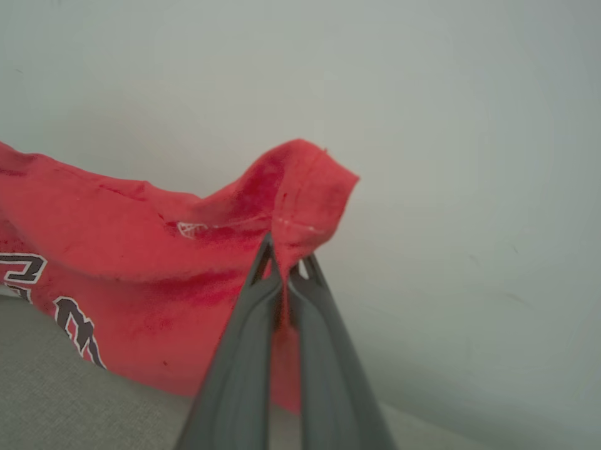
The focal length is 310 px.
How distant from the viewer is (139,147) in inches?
14.00

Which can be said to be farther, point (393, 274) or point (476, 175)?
point (393, 274)

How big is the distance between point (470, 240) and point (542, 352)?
0.509 feet

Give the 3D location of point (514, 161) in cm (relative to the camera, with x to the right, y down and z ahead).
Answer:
(17.1, -5.1, 25.1)

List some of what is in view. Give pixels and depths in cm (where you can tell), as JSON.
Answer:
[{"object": "pale plain wall", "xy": [509, 124], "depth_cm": 23.9}, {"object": "garment", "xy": [102, 232]}]

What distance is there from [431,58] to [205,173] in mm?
248

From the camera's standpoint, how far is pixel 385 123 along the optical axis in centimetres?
26.5

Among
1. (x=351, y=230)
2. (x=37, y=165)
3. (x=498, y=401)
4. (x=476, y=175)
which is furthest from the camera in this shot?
(x=498, y=401)

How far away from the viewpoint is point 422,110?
0.25 metres

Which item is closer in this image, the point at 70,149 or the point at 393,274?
the point at 393,274

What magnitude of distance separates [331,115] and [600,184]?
0.22 m

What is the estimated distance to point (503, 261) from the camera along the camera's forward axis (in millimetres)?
293

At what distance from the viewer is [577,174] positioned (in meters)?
0.24

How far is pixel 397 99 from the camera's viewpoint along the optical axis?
25.3 cm

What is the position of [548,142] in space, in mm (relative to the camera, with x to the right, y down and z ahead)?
(188, -63, 237)

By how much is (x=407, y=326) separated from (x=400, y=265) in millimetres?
86

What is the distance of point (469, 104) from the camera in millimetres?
240

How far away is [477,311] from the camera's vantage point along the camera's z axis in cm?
32.7
